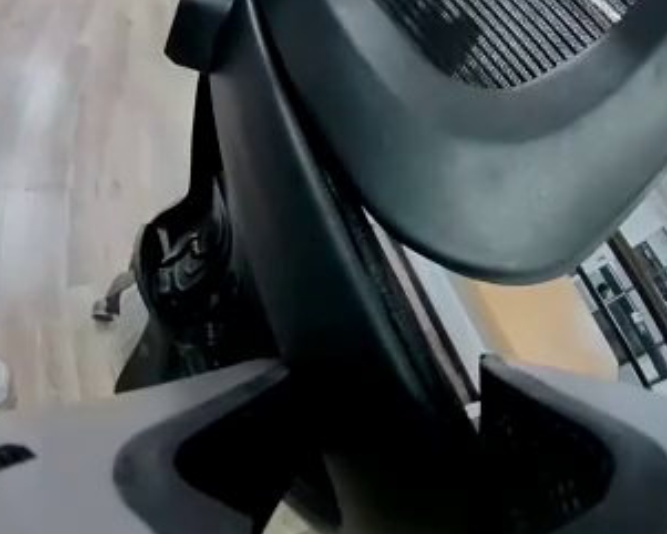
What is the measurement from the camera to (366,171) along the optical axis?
0.356 ft

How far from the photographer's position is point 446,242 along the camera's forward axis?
0.108 m

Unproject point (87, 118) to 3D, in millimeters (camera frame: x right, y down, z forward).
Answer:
(-963, -505, 1084)

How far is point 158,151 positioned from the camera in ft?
4.101

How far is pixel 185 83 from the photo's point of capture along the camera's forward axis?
1.493m

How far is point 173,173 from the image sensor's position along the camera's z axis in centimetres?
126.0

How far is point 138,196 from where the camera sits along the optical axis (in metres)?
1.127

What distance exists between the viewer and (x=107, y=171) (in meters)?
1.074

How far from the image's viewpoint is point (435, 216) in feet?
0.350

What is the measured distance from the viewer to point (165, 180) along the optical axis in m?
1.222
